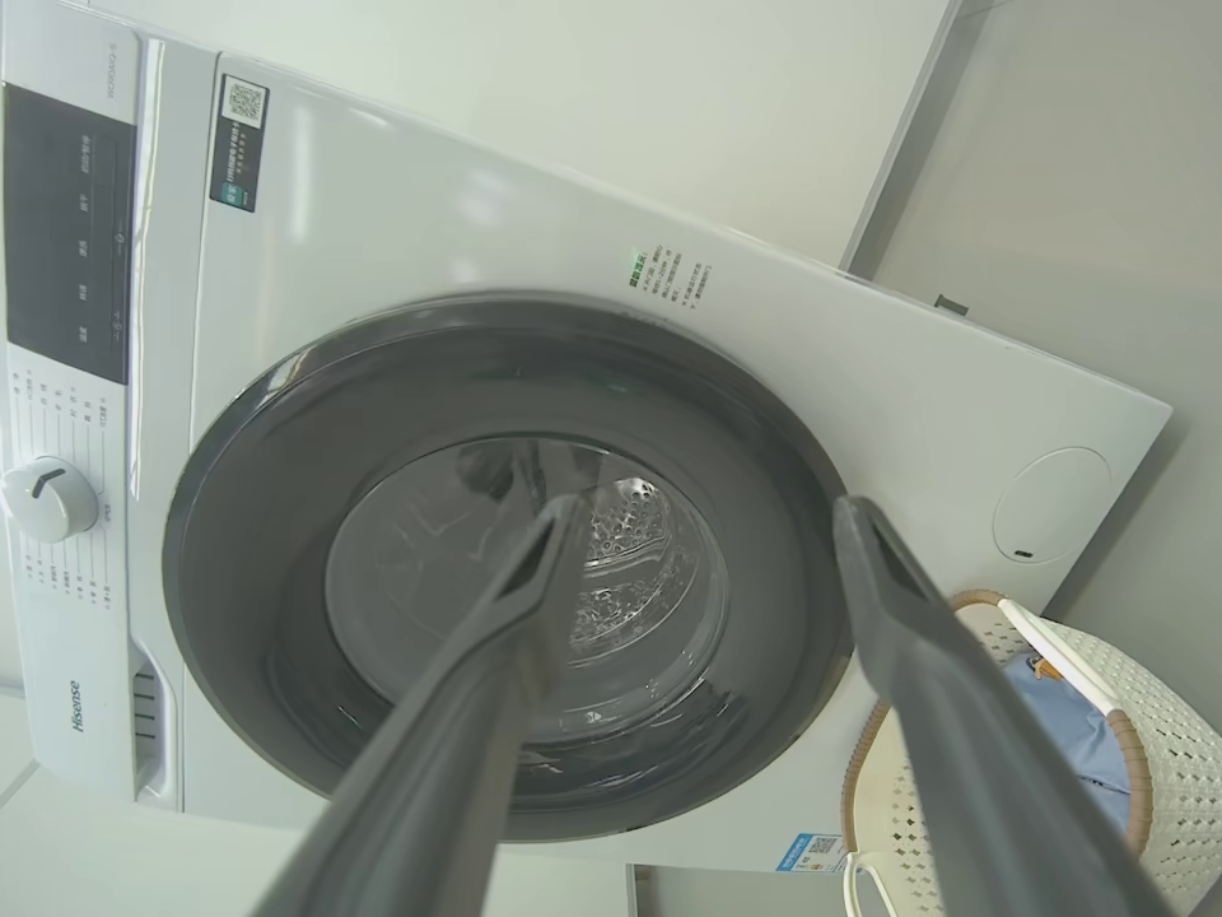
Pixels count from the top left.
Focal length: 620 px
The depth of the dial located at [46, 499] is 37.2 centimetres.
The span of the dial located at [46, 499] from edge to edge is 5.5 centimetres.
